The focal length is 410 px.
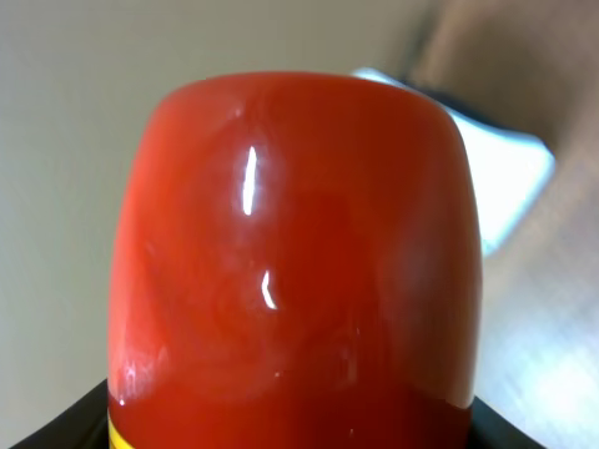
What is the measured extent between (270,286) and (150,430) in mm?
29

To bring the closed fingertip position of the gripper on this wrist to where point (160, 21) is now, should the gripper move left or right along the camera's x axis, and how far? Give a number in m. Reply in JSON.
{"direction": "left", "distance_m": 0.085}

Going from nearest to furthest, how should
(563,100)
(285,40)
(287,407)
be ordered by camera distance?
1. (287,407)
2. (563,100)
3. (285,40)

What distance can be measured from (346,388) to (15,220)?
334 millimetres

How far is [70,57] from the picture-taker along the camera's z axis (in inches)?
9.78

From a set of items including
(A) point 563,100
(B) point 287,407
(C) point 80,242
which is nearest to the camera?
(B) point 287,407

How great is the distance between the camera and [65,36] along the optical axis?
240 mm

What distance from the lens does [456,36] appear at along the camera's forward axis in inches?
12.76

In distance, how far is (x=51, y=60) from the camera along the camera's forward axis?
24.6cm

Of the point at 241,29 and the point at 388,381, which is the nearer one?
the point at 388,381

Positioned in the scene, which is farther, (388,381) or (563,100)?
(563,100)

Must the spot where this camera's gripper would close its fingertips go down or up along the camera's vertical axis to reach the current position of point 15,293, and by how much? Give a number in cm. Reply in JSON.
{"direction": "down", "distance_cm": 2.7}

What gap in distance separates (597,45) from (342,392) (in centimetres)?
27.1

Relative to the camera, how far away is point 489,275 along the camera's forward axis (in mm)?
306

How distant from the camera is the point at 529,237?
0.277m

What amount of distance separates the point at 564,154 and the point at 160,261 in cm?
26.7

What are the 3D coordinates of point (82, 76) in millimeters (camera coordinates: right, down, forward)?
(-142, -97, 258)

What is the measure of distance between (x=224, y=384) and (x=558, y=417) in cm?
28.6

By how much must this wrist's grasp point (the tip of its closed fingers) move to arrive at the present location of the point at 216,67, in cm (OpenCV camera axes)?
(-5.5, -14.7, 19.2)

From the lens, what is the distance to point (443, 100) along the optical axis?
33.9 centimetres

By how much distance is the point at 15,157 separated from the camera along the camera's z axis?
0.275 m

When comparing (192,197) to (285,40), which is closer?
(192,197)

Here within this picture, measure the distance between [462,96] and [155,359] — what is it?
0.322 m

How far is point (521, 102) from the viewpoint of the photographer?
27.8cm

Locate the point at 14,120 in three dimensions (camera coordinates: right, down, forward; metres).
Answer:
(-0.190, -0.070, 0.259)

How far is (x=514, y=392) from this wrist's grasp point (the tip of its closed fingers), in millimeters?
264

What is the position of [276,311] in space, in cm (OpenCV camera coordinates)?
(-0.4, 1.3, 6.3)
